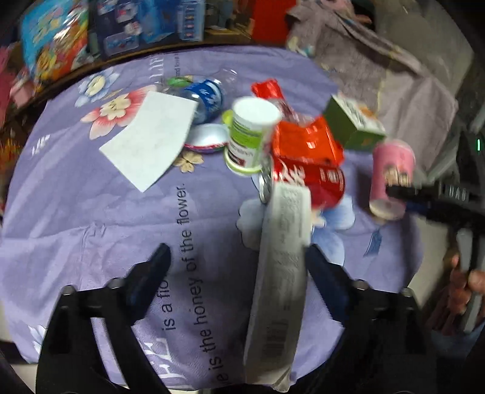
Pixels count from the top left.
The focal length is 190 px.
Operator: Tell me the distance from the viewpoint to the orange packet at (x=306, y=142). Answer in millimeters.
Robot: Roughly 216 mm.
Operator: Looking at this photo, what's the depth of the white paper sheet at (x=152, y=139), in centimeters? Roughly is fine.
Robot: Estimated at 24 cm.
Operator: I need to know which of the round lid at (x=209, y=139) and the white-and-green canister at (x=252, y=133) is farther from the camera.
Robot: Farther: the round lid
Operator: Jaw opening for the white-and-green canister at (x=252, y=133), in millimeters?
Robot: I'd put it at 46 mm.
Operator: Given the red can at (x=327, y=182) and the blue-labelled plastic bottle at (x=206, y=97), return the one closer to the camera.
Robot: The red can sits closer.
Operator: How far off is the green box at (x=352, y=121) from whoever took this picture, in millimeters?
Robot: It's about 247 mm away.
